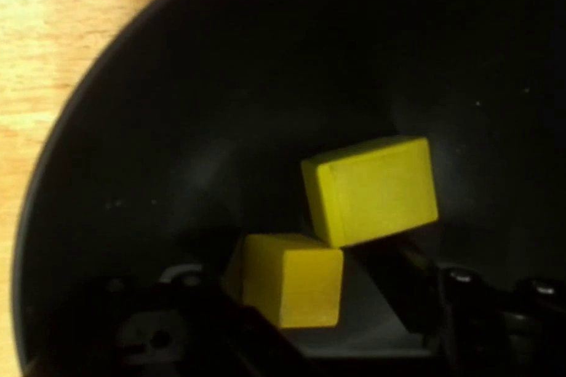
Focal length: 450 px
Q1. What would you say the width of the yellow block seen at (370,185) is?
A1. 4.0 cm

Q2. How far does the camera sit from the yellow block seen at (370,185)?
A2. 14.1 cm

